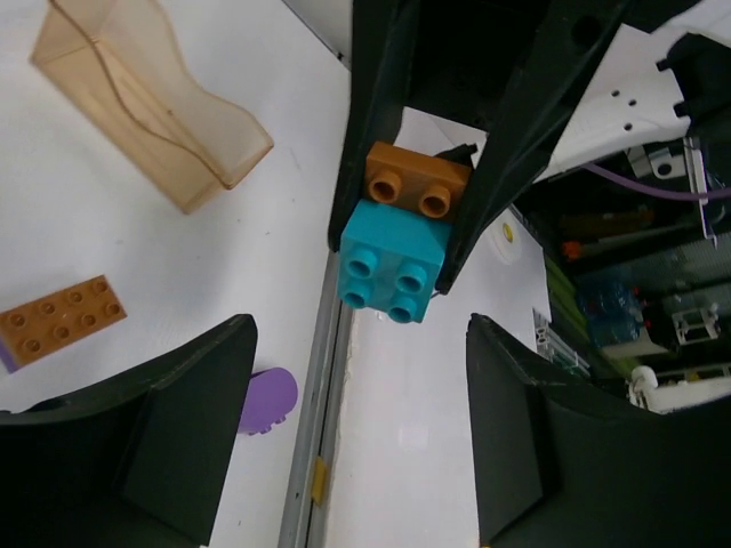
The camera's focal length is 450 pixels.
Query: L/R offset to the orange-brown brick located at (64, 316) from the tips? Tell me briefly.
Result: Something like 17.3 cm left.
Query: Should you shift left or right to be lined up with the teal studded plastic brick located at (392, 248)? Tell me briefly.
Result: Should be right.
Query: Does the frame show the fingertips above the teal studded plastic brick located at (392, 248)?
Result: No.
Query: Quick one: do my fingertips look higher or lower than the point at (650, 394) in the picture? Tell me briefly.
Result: In the picture, the fingertips appear higher than the point at (650, 394).
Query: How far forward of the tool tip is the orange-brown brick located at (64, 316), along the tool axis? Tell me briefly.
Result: 6.6 cm from the fingertips.
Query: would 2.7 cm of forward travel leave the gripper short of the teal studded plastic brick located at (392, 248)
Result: no
